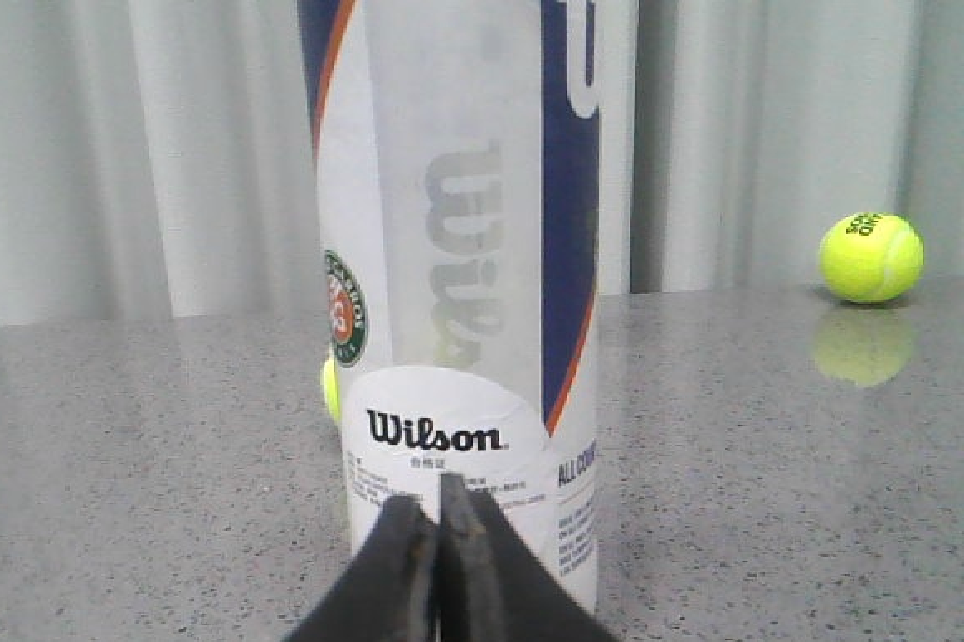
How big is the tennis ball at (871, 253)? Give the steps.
Physical size: about 6.3 cm
Edges: (871, 213), (871, 302)
Apparent size = 302 - 213 = 89 px
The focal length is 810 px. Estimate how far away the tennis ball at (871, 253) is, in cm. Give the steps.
Depth = focal length * physical size / apparent size = 810 * 6.3 / 89 = 57.3 cm
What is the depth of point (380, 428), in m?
0.21
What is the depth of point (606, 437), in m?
0.40
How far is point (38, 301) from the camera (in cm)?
65.6
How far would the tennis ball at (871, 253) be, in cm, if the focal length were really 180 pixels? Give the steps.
Depth = focal length * physical size / apparent size = 180 * 6.3 / 89 = 12.7 cm
